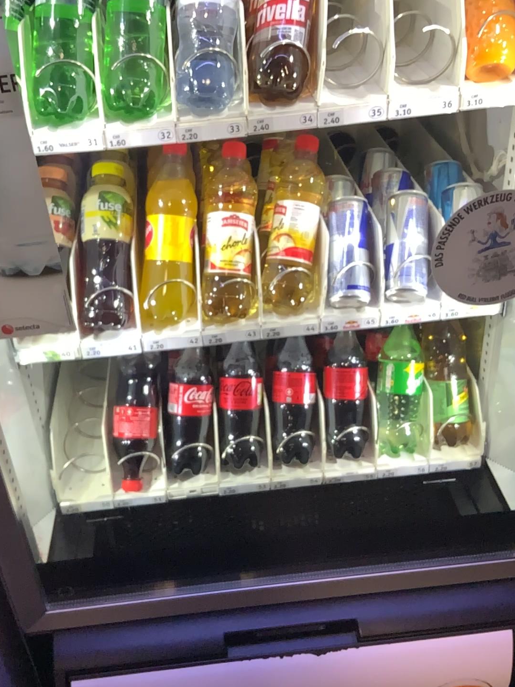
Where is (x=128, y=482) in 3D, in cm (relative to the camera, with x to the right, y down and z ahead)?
(-19, 21, 113)

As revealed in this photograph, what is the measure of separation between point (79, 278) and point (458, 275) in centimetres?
49

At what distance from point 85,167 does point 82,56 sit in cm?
22

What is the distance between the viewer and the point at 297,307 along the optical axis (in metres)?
1.04

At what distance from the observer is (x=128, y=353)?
1.06 meters

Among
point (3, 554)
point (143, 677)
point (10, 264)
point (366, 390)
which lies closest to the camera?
point (10, 264)

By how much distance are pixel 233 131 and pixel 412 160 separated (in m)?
0.50

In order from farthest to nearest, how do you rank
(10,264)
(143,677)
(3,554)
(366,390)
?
1. (366,390)
2. (143,677)
3. (3,554)
4. (10,264)

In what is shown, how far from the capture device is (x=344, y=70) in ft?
3.12

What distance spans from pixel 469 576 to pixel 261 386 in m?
0.39

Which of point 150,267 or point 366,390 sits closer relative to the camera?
point 150,267

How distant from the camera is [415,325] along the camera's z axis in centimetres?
119

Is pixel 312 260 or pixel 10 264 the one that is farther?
pixel 312 260

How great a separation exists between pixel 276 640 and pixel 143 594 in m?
0.18

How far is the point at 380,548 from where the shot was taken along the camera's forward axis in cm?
102

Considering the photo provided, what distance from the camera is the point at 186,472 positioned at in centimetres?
119

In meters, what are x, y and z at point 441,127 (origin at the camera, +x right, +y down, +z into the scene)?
(0.28, -0.33, 1.16)

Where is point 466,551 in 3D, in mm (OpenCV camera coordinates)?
(277, 276, 1033)

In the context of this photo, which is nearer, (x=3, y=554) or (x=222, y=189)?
(x=3, y=554)

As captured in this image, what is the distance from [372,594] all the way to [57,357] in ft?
1.74

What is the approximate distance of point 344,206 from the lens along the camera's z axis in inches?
40.1

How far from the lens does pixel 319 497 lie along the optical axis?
1.20 metres

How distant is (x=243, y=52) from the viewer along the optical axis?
88 centimetres
